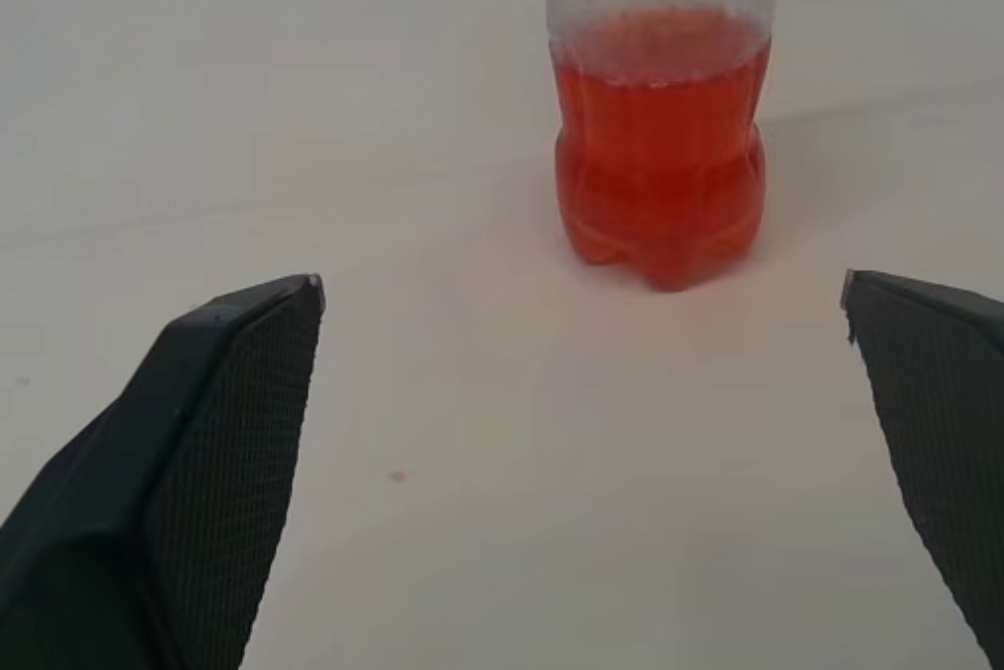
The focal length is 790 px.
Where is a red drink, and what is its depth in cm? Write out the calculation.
Location: (663, 164)
Edges: (557, 148), (760, 148)
Span in pixels = 760 - 557 = 203 px
Physical span ~ 5.8 cm
Depth = focal length * physical span / span in pixels = 790 * 5.8 / 203 = 22.6 cm
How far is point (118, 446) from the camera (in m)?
0.06
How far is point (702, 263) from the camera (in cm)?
22.9
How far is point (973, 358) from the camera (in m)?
0.07
